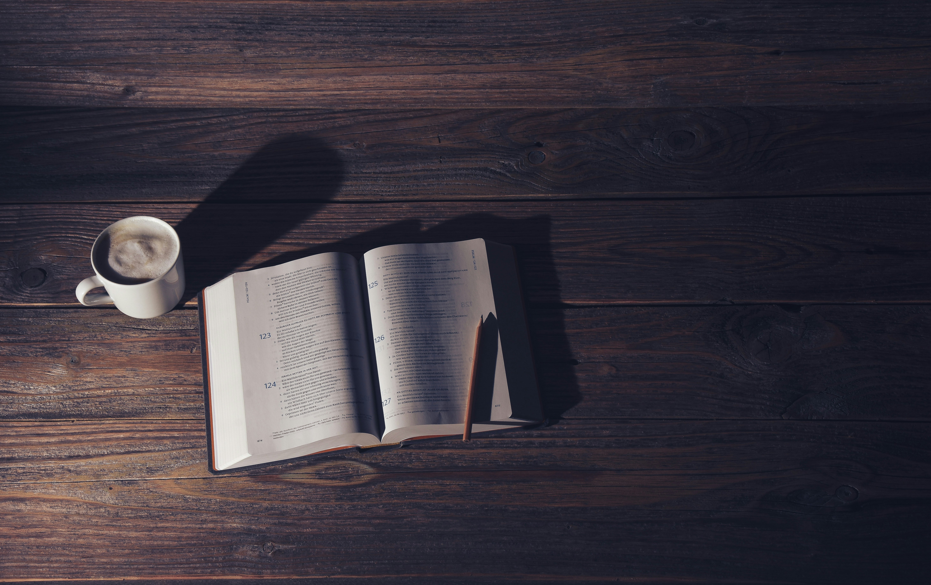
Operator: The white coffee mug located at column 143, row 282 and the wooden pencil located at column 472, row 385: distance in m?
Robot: 0.311
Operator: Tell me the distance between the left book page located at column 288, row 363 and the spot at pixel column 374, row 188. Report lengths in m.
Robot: 0.229
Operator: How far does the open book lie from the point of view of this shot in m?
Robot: 0.619
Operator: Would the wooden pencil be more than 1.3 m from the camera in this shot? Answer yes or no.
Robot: No.
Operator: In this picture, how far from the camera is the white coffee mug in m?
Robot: 0.601
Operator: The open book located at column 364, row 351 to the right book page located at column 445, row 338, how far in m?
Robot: 0.076
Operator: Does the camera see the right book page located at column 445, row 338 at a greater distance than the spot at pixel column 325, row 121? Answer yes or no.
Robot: No.
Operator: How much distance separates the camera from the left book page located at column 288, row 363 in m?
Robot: 0.609
